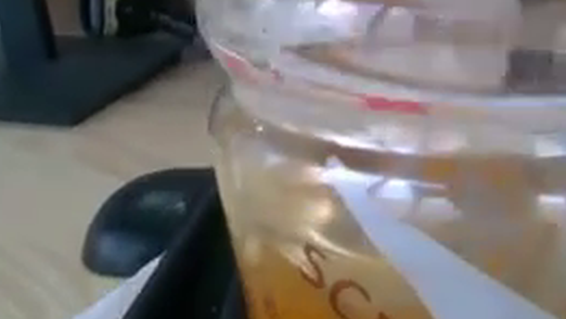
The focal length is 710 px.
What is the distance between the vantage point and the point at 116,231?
38.9 centimetres

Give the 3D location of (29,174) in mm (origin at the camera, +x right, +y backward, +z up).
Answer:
(-162, -505, -10)

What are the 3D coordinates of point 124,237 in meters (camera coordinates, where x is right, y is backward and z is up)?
(-0.079, -0.386, -0.040)

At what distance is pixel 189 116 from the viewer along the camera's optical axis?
586 mm

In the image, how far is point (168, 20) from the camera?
0.774 meters

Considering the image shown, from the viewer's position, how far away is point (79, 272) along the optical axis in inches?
15.52

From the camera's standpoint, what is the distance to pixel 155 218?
0.389 meters

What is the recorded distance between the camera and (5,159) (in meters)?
0.529

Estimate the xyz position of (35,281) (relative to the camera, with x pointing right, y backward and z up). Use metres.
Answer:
(-0.122, -0.388, -0.062)

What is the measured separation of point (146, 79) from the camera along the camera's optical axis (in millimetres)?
655

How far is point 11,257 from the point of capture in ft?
1.351

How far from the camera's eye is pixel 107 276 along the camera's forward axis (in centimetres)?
38.6
